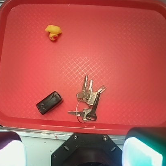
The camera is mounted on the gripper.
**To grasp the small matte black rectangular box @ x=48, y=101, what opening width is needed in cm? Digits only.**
2.3

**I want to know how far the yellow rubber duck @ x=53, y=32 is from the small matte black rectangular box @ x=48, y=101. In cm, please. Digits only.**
14.6

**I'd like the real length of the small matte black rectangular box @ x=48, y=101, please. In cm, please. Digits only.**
4.7

